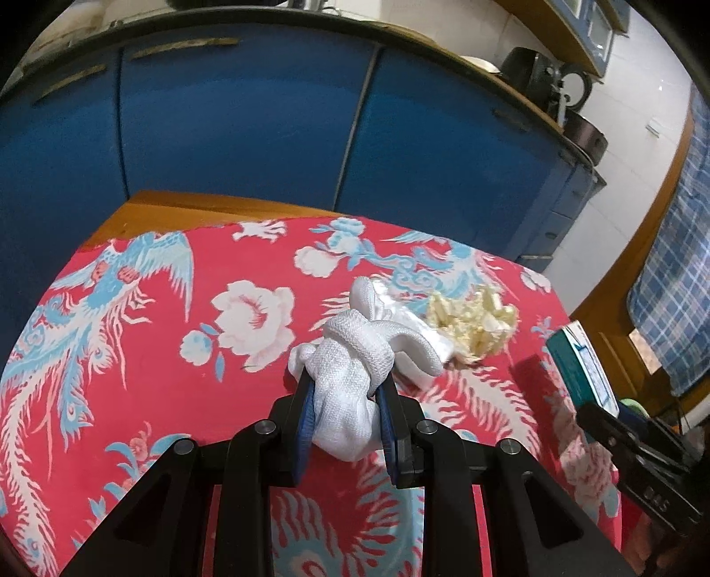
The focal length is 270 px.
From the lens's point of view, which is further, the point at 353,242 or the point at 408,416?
the point at 353,242

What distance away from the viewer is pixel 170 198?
0.254 meters

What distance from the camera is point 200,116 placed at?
281 millimetres

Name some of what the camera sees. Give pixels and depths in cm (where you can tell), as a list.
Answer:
- crumpled white plastic bag (417, 324)
- red flowered tablecloth (155, 355): 14.0 cm
- crumpled yellow paper ball (475, 319): 17.0 cm
- knotted white cloth wad (351, 377): 10.7 cm

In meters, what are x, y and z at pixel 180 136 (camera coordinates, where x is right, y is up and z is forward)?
(-0.247, 0.245, 0.289)

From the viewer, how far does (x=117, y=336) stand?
5.42 inches

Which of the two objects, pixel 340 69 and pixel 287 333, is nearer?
pixel 287 333

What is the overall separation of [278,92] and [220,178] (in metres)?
0.165

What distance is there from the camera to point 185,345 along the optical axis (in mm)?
151

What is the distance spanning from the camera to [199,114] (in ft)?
0.915

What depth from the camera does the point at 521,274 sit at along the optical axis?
11.96 inches

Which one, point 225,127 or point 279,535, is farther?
point 225,127

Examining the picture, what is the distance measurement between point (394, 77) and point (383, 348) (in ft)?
1.485

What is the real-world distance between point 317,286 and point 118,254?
0.190 m

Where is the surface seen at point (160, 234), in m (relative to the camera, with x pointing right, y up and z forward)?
(-0.179, 0.066, 0.209)

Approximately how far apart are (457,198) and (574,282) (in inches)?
39.34

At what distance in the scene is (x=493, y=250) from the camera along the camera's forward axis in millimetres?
855

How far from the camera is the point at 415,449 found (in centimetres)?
7.2
